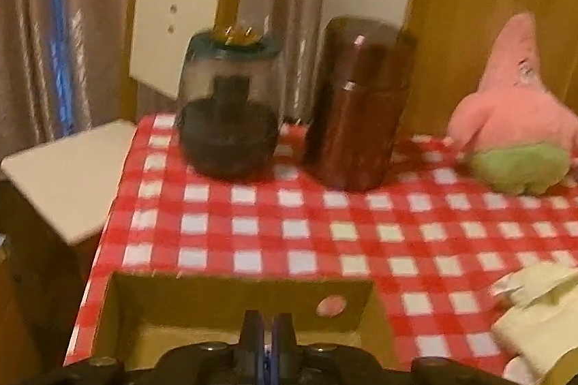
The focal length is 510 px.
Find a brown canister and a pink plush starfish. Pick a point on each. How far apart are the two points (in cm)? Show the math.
Brown canister: at (357, 102), depth ~ 55.8 cm
Pink plush starfish: at (517, 109), depth ~ 58.2 cm
Gap across the image ~ 21.4 cm
Depth gap = 58.2 - 55.8 = 2.4 cm
Total distance = sqrt(gap across the image**2 + depth gap**2) = sqrt(21.4**2 + 2.4**2) = 21.5 cm
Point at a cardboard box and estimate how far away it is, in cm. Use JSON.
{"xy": [163, 306], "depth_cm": 39.7}
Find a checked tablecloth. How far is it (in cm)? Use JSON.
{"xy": [422, 232], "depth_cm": 56.2}
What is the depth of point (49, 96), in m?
1.535
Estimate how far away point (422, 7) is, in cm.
63.5
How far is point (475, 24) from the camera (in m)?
0.646
